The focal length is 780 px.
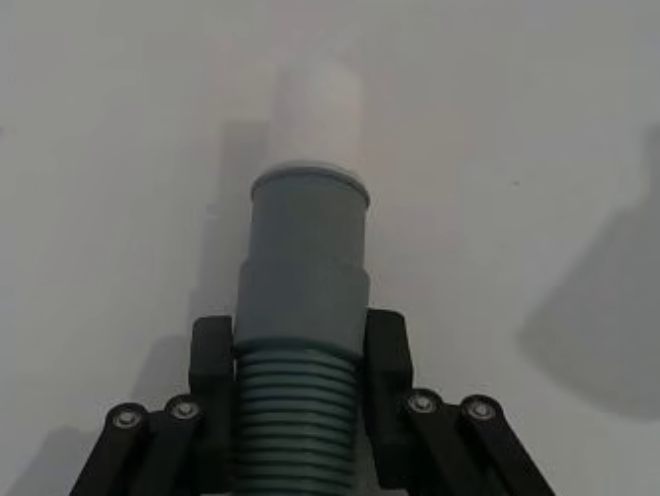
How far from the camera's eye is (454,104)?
0.215m

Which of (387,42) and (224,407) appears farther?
(387,42)

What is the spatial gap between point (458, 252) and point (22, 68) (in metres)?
0.135

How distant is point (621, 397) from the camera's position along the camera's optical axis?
0.603 feet

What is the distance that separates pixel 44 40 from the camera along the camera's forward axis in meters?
0.226

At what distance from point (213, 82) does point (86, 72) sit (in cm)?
3.7

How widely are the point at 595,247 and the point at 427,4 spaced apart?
0.085 metres

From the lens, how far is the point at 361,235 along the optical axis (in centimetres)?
17.6

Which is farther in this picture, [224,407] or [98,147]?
[98,147]

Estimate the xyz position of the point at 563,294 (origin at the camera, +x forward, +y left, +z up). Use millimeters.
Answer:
(194, -56, -11)

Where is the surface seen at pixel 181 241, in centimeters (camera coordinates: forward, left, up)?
(20.2, 3.9, 0.2)

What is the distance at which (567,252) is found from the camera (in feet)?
0.648

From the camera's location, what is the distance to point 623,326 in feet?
0.625

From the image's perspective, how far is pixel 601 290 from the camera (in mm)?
194

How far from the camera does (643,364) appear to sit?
0.187 metres

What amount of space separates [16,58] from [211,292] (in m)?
0.095

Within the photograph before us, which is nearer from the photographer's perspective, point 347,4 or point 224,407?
point 224,407

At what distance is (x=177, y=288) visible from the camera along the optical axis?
0.196 m

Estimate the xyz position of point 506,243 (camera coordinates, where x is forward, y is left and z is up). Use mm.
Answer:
(199, -44, 1)

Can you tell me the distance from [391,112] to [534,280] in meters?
0.059

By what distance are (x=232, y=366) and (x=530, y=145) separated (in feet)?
0.329
